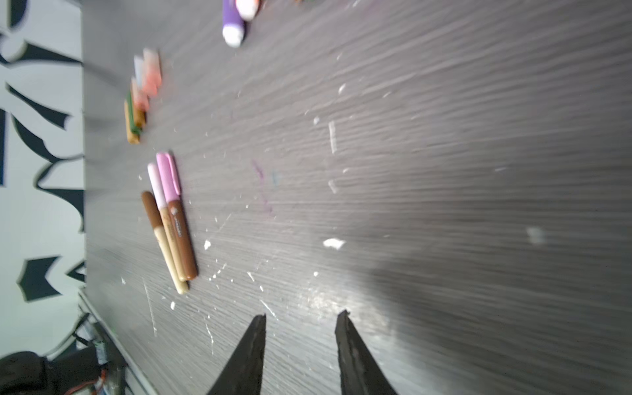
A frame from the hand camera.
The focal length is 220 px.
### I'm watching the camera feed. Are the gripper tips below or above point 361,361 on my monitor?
above

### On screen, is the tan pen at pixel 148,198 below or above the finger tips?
above

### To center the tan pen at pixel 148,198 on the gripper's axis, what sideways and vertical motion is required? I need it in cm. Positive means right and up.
(-19.0, -3.6)

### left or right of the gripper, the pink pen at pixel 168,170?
left

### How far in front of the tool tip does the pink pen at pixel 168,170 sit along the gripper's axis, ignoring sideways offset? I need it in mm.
171

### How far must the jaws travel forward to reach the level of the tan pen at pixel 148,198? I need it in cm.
18.8

